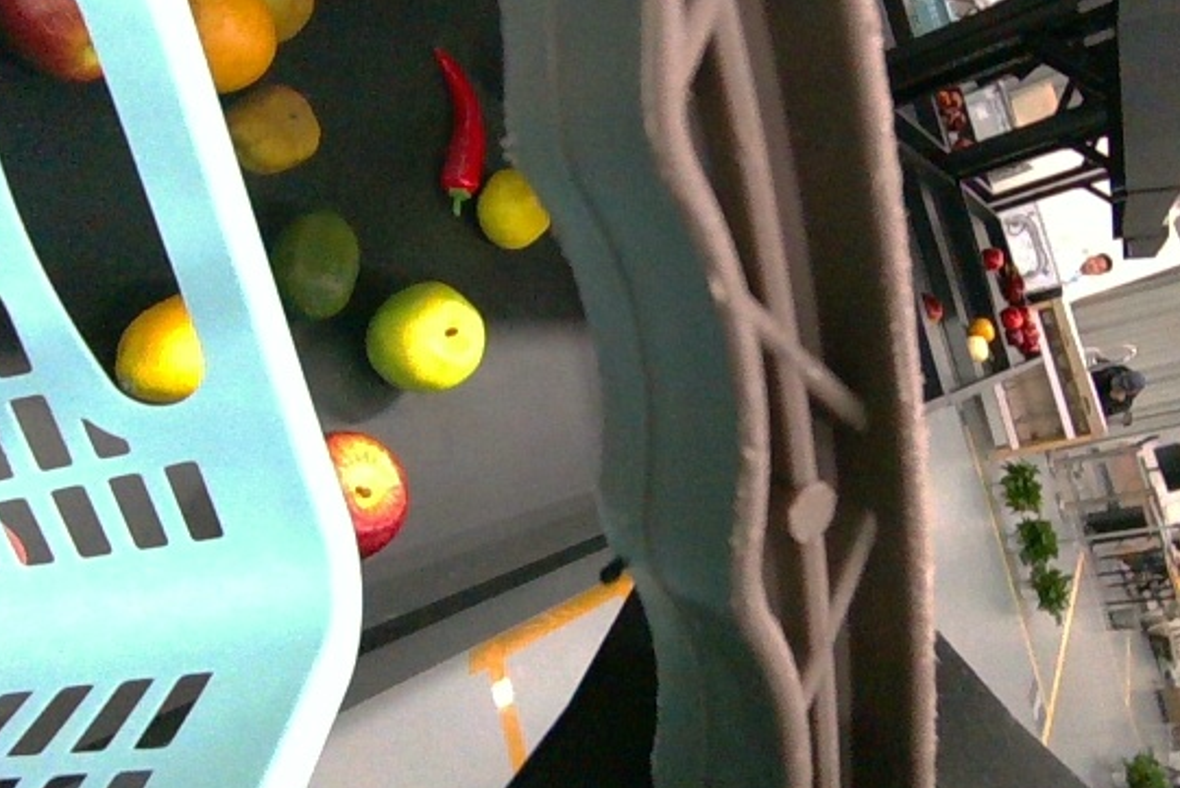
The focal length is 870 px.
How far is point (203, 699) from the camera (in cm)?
21.3
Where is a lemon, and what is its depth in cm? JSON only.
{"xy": [511, 217], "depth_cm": 73.8}
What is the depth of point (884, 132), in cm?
6.6
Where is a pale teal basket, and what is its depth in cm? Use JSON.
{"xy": [225, 612], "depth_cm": 23.2}
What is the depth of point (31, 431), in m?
0.25
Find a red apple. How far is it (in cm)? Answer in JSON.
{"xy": [371, 474], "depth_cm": 52.0}
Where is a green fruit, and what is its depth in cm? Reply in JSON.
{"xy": [317, 249], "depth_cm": 55.2}
